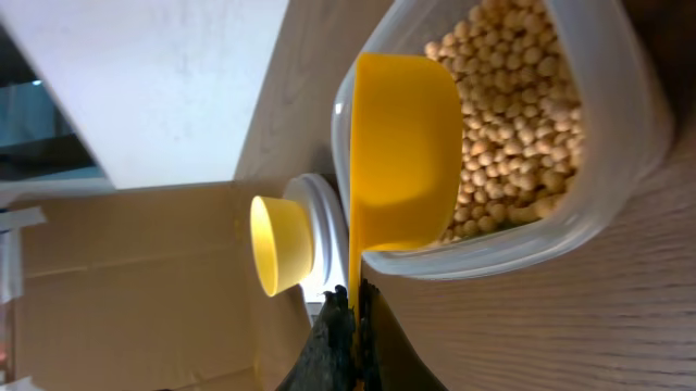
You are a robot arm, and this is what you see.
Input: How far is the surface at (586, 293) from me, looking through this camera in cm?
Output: about 16.5 centimetres
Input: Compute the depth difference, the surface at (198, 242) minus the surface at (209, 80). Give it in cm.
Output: about 48.3 centimetres
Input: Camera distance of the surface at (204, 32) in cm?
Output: about 53.4 centimetres
